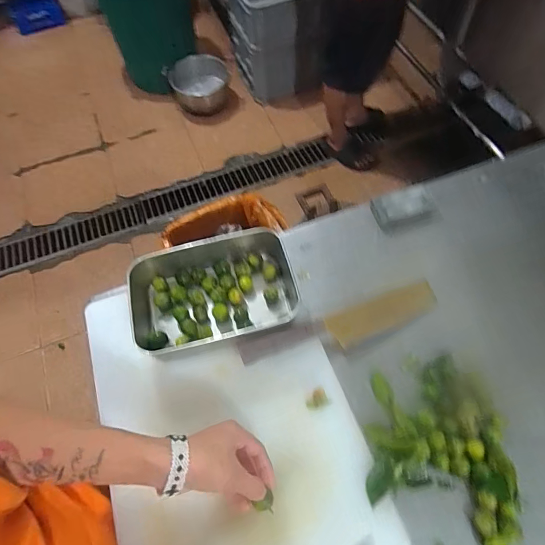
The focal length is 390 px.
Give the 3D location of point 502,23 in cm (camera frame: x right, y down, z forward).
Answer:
(83.3, -90.2, 142.9)

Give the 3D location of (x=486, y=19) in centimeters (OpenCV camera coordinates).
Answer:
(81.2, -96.0, 149.4)

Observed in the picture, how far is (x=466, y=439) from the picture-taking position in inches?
19.03

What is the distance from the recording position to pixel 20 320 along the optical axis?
4.916 ft

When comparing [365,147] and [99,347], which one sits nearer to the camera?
[99,347]

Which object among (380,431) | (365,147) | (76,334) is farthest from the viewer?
(365,147)

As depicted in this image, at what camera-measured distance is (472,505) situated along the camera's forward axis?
0.47m

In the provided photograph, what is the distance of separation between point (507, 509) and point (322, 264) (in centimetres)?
39.0

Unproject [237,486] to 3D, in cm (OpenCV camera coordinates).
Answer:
(-3.6, 21.6, 39.8)

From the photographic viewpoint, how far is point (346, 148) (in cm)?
190.5

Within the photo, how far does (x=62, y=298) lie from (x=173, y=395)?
1.20 m

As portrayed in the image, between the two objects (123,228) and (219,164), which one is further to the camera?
(219,164)

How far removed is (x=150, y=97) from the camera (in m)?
2.06

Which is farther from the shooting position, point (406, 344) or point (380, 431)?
point (406, 344)

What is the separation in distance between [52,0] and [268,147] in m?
1.51

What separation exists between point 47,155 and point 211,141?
0.80 m

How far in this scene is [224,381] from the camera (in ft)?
1.74

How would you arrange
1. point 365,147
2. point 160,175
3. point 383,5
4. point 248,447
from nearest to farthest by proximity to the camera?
1. point 248,447
2. point 383,5
3. point 365,147
4. point 160,175

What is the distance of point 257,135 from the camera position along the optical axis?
2036mm

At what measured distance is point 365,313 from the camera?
55.3cm

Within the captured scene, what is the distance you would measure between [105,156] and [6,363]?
1086 mm

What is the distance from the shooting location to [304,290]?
0.64 metres

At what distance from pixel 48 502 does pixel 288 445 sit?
0.27 m
